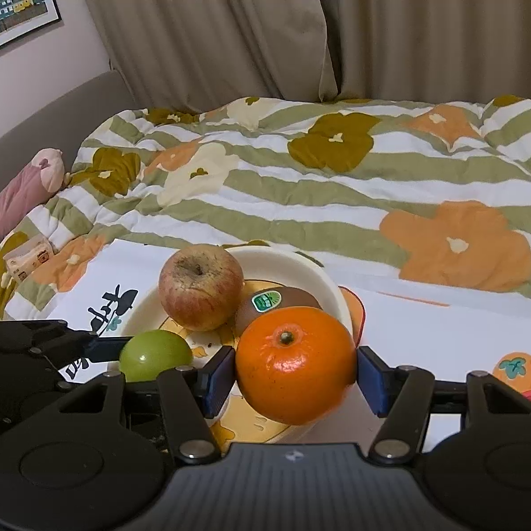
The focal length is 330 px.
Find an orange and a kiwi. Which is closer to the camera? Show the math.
Orange: at (296, 356), depth ≈ 12.2 cm
Kiwi: at (266, 300), depth ≈ 24.1 cm
Comparison: 12.2 < 24.1
Closer: orange
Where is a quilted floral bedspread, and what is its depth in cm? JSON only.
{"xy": [491, 197], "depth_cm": 56.1}
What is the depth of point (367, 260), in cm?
54.9
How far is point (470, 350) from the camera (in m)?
0.223
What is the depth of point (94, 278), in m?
0.389
